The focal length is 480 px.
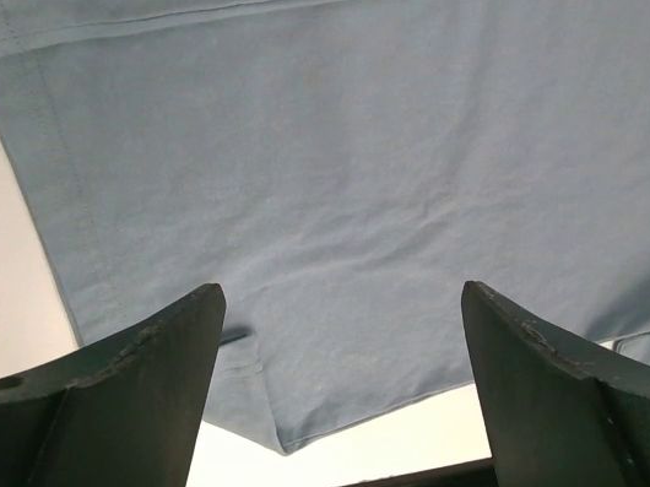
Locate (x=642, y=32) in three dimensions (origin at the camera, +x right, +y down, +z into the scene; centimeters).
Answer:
(19.1, -12.7, 27.6)

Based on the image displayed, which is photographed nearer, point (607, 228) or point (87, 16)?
point (87, 16)

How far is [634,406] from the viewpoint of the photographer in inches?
2.37

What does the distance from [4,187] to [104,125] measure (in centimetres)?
5.3

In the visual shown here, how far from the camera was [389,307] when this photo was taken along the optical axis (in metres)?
0.294

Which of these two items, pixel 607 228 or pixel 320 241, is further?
pixel 607 228

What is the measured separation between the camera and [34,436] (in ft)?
0.204

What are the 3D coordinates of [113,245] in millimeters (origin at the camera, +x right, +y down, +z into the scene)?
(-105, 1, 242)

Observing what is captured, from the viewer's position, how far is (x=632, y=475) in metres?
0.062

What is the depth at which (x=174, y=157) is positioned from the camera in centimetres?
23.5

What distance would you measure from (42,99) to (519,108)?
0.804 ft

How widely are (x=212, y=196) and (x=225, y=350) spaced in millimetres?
83

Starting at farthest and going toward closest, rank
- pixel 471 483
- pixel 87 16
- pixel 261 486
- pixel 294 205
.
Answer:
1. pixel 471 483
2. pixel 261 486
3. pixel 294 205
4. pixel 87 16

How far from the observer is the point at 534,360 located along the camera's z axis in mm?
93

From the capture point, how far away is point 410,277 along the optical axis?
0.290 meters

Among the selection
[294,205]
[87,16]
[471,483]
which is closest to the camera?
[87,16]

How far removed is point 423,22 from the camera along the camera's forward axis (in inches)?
9.56

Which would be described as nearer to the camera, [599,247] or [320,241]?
[320,241]

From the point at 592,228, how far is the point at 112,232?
0.969 feet

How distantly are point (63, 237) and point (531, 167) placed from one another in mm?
262

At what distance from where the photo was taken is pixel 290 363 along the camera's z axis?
0.288m

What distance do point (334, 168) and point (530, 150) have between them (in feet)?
0.404

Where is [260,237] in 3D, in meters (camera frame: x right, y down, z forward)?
(-0.034, -0.003, 0.259)
